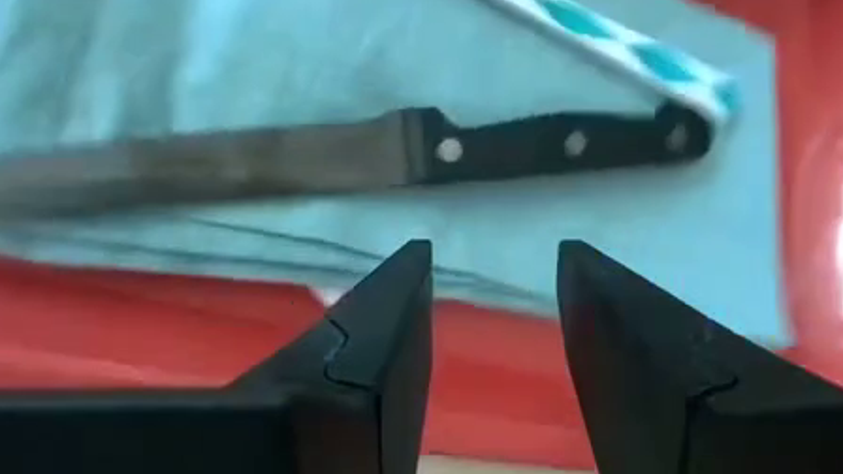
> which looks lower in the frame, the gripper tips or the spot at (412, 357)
The spot at (412, 357) is lower in the frame.
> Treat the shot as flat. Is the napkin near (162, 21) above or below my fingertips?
The napkin near (162, 21) appears above the fingertips in the shot.
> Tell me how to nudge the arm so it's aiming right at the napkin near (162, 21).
Correction is 79 millimeters to the left and 38 millimeters up.
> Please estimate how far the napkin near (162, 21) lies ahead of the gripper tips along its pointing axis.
Roughly 53 millimeters.
